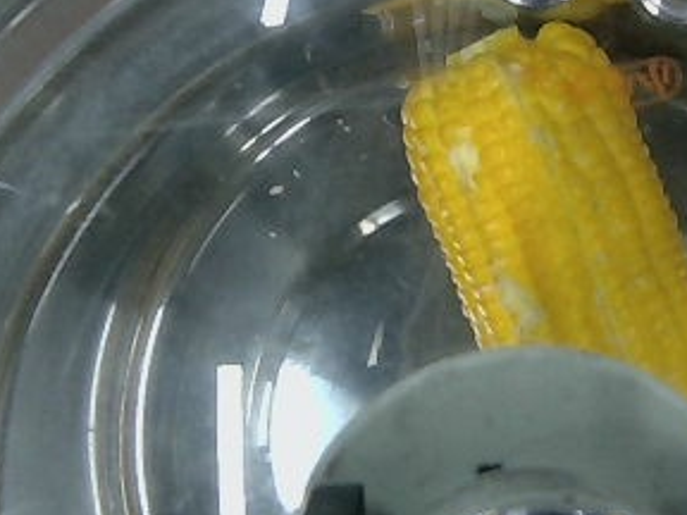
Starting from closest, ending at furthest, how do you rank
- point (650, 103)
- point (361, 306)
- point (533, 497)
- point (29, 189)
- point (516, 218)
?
point (533, 497)
point (29, 189)
point (516, 218)
point (650, 103)
point (361, 306)

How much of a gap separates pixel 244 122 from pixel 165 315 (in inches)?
2.04

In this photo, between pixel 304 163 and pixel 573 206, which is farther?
pixel 304 163

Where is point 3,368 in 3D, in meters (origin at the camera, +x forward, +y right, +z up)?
(0.216, -0.063, -0.020)

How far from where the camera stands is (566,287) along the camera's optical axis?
22.6cm

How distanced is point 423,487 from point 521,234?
8.7 cm

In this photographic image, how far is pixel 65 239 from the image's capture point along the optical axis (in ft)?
0.70

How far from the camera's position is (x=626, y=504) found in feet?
0.46

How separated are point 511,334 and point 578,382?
78 mm

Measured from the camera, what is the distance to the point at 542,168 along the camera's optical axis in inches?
8.79

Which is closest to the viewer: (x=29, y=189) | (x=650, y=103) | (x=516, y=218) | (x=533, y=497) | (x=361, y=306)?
(x=533, y=497)

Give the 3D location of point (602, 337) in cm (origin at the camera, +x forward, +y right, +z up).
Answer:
(22.5, 5.3, -1.6)

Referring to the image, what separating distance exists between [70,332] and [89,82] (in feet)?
0.17

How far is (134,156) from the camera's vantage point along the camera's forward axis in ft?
0.71

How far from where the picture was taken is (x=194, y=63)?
0.21 metres

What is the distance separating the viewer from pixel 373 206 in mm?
280

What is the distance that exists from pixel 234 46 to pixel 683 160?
11.8 centimetres

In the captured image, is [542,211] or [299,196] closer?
[542,211]

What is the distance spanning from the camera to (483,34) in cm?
22.4

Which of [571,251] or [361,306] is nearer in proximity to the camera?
[571,251]

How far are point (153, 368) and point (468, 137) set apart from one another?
9.1 cm

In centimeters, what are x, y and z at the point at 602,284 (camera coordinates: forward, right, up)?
(22.5, 5.3, -0.6)

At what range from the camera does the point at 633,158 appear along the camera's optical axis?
22.9cm
